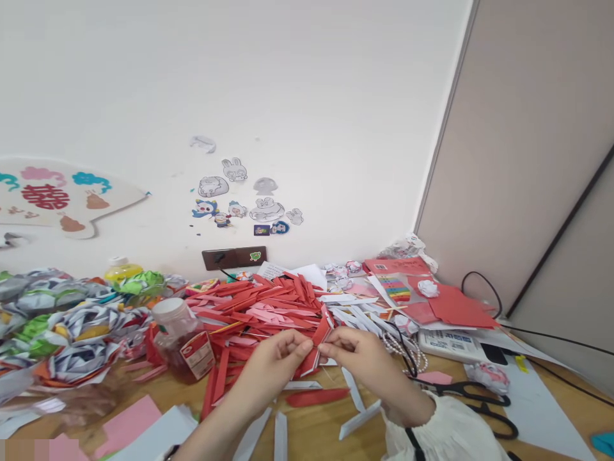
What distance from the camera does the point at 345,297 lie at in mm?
505

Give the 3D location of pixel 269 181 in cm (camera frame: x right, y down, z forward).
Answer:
(-9.5, -16.8, 53.6)

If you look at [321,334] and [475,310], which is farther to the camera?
[475,310]

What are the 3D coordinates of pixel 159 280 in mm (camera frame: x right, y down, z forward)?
(-215, 97, 317)

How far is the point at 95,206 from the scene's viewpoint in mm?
489

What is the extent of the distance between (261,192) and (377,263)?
45.7cm

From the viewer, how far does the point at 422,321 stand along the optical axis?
1.368 ft

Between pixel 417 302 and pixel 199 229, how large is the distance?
24.59 inches

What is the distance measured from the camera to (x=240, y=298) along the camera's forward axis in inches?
20.30

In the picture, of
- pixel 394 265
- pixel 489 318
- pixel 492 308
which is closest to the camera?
pixel 489 318

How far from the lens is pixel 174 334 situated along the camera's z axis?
0.34 metres

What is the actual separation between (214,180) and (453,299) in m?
0.72

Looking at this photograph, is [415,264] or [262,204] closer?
[262,204]

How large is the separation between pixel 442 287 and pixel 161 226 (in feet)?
2.66

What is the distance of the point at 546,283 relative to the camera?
379 millimetres

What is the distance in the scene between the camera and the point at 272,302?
484 mm

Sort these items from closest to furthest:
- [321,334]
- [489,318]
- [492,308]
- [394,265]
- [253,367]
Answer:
[253,367] → [321,334] → [489,318] → [492,308] → [394,265]

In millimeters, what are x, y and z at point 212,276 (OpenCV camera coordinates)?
(-278, 181, 630)

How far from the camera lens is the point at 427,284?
1.695 feet

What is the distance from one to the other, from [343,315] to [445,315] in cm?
22.2

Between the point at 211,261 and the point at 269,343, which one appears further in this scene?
the point at 211,261

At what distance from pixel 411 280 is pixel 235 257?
53.1cm

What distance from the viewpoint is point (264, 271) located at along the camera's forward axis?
62.0 centimetres
